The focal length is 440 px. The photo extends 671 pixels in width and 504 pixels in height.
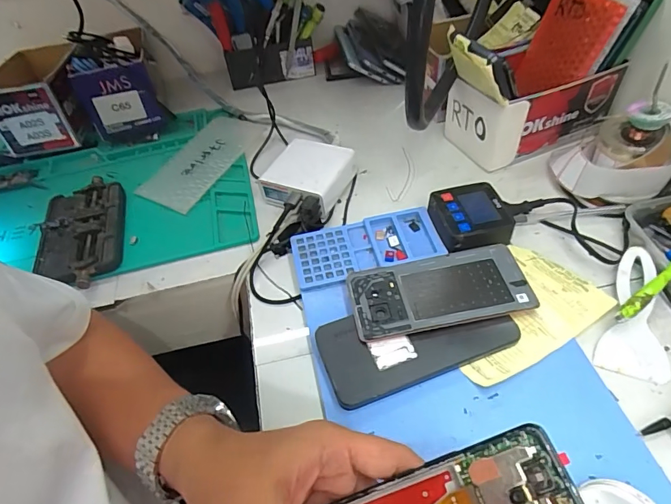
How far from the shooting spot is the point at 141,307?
47.6cm

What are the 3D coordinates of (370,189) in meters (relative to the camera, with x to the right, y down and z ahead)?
(0.043, -0.077, 0.541)

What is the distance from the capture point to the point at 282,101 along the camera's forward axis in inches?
28.78

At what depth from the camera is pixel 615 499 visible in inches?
11.48

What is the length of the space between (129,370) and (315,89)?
0.560 metres

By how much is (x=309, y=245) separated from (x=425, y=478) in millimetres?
270

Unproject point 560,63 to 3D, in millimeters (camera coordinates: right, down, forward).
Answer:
(258, -217, 500)

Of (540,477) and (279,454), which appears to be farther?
(279,454)

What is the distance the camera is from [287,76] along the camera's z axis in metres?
0.737

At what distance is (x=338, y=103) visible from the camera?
2.411ft

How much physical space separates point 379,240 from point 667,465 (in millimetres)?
291

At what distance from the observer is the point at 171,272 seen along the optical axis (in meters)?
0.472

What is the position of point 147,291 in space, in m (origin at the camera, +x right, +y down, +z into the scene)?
(-0.199, 0.042, 0.461)

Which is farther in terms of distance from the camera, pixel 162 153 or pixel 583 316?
pixel 162 153

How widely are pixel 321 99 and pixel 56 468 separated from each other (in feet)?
2.075

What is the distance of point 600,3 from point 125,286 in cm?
57.6

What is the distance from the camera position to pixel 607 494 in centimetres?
29.4

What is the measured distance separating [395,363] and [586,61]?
394 mm

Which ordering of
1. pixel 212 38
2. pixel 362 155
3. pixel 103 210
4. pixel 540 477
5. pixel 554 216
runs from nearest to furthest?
pixel 540 477, pixel 554 216, pixel 103 210, pixel 362 155, pixel 212 38

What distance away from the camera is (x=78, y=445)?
28.6cm

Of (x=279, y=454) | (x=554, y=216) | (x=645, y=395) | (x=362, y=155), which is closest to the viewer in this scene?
(x=279, y=454)

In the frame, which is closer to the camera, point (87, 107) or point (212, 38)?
point (87, 107)

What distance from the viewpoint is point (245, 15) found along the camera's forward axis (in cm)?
69.6
